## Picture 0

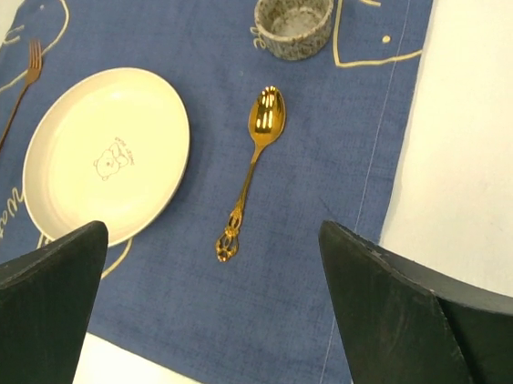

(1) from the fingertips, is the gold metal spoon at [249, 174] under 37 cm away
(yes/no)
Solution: Yes
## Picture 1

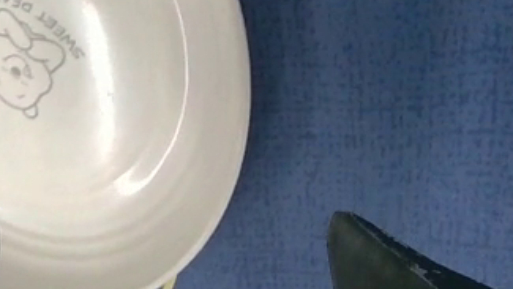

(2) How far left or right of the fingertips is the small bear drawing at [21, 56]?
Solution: 5.6 cm to the left
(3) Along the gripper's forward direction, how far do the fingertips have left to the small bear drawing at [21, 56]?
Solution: About 9.9 cm
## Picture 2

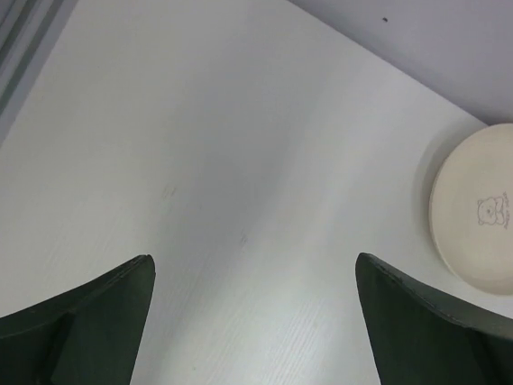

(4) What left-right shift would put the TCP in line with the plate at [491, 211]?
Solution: 28.2 cm to the right
